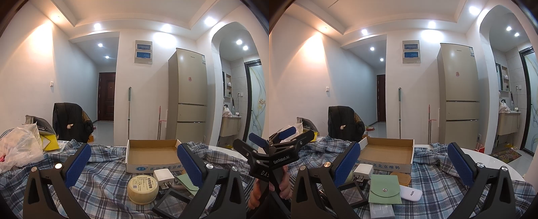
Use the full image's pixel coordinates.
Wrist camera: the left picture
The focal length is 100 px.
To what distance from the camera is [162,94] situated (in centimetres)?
175.7

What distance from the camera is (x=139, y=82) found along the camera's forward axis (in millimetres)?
1741

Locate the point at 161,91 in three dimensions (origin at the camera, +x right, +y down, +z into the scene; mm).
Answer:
(490, -384, 1753)

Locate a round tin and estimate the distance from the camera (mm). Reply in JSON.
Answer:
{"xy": [142, 188], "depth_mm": 177}

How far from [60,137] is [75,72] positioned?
192.6 centimetres

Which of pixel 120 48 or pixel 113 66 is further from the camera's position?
pixel 113 66

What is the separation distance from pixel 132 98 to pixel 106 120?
117.22 inches

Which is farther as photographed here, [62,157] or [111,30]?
[111,30]

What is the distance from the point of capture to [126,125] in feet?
5.926

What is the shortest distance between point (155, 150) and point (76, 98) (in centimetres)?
281.8

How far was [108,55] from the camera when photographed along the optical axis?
300.4cm

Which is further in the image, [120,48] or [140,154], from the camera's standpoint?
[120,48]

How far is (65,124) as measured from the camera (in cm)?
124.4

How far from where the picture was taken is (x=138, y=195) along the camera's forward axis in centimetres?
16.3

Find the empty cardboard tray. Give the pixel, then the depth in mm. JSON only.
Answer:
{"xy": [152, 165], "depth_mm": 284}

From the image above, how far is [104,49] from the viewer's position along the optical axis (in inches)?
100.41

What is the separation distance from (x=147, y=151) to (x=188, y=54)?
148.0cm

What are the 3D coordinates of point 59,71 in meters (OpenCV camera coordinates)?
(-1.587, -0.892, 1.627)

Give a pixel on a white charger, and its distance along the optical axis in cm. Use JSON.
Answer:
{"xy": [163, 175], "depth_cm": 23.2}

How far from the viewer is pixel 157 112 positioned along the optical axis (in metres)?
1.786
